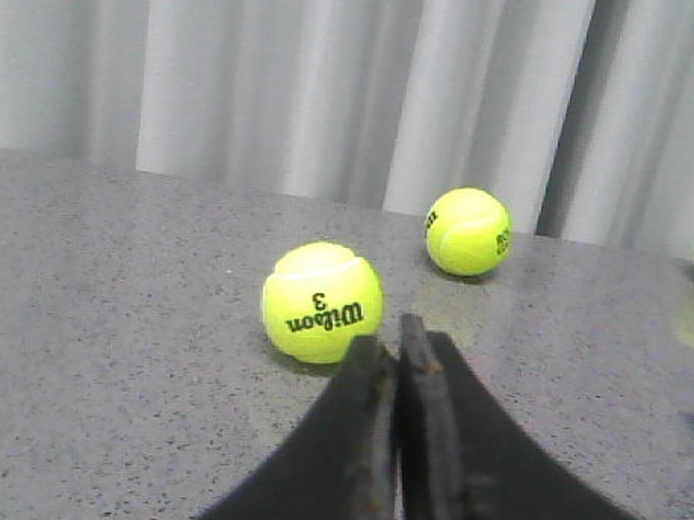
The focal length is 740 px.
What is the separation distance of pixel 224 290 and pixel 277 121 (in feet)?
0.80

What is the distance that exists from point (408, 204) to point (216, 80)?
0.692 ft

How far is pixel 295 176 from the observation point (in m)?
0.69

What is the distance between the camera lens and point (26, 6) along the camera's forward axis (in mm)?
652

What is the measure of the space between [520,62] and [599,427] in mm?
361

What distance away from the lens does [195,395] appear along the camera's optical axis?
39.0 centimetres

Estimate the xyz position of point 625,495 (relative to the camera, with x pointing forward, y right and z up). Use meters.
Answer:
(0.364, 0.136, -0.115)

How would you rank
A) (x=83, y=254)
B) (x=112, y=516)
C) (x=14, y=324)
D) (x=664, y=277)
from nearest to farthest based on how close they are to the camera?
(x=112, y=516) → (x=14, y=324) → (x=83, y=254) → (x=664, y=277)

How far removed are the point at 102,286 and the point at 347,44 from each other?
306 mm

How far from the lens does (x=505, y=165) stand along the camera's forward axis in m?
0.69

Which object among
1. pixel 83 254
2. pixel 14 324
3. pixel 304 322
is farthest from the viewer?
pixel 83 254

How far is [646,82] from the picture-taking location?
0.64m

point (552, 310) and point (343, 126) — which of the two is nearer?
point (552, 310)

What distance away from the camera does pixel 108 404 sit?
1.227ft

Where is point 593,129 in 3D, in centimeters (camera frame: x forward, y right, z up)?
(66.8, 22.8, 12.1)

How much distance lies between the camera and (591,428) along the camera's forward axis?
0.41m

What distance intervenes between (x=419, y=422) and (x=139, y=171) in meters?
0.63

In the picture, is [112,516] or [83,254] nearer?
[112,516]

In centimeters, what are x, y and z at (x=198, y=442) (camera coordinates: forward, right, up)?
(35.6, -6.8, -8.4)

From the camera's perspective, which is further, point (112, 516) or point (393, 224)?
point (393, 224)

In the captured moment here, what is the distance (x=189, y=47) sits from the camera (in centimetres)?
65.9

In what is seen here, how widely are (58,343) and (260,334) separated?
109 millimetres

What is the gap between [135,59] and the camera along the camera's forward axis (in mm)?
679
